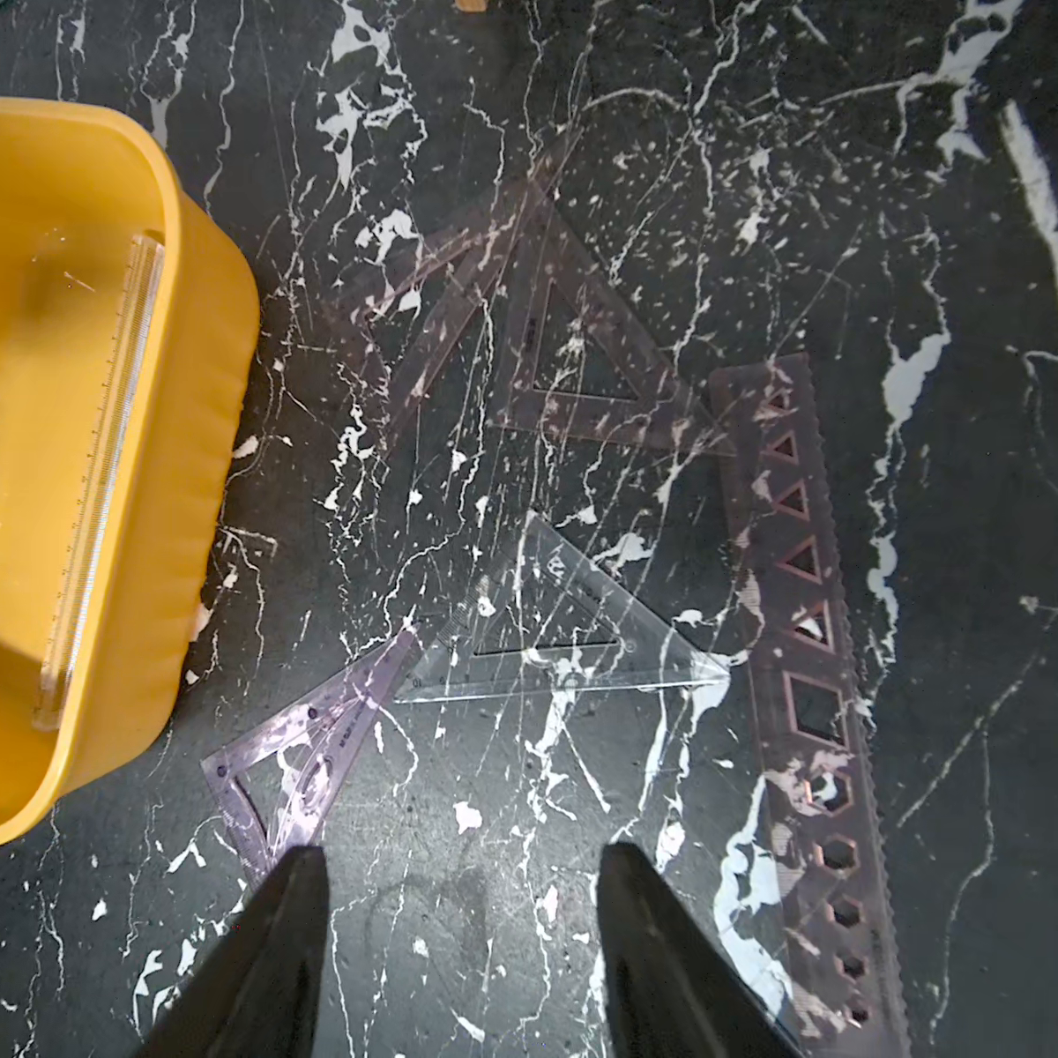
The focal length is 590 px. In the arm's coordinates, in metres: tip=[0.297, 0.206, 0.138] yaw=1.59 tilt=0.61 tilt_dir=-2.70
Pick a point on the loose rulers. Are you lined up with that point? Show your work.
Loose rulers: at (570, 597)
Where the gripper would land if lowered vertically: (566, 716)
Error right in the image ~ 0.002 m
Error up in the image ~ 0.041 m
Image right, in the arm's axes = (cos(yaw), sin(yaw)) = (cos(1.59), sin(1.59)) = (-0.019, 1.000)
Image up, in the arm's axes = (-sin(yaw), cos(yaw)) = (-1.000, -0.019)
Move = error right * image right + error up * image up = 0.002 * (-0.019, 1.000) + 0.041 * (-1.000, -0.019) = (-0.041, 0.001) m
New position = tip + move = (0.297, 0.206) + (-0.041, 0.001) = (0.256, 0.207) m
Distance to move = sqrt((-0.041)**2 + 0.001**2) = 0.041 m
Lined up (within 0.02 m)? 0.041 >= 0.02, so no
